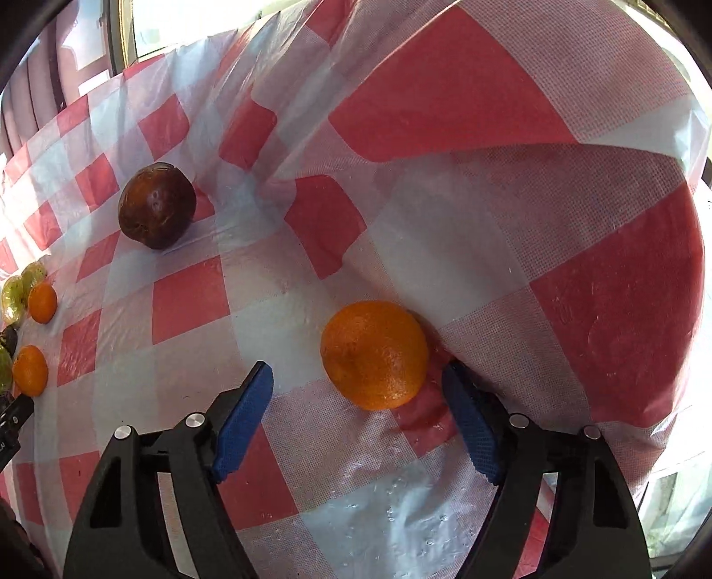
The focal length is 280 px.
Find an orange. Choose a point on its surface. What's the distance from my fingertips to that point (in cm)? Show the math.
Where the fingertips would meet: at (359, 371), depth ≈ 12.9 cm
Orange: at (374, 346), depth ≈ 9.5 cm
Ahead = object depth - fingertip depth = 9.5 - 12.9 = -3.4 cm
Right of the fingertips ≈ 0.5 cm
Down from the fingertips ≈ -1.9 cm
Distance = sqrt(ahead^2 + right^2 + down^2) = sqrt((-3.4)^2 + 0.5^2 + (-1.9)^2) = 3.9 cm
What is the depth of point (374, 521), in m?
0.082
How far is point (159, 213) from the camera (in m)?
0.152
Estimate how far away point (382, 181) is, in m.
0.097
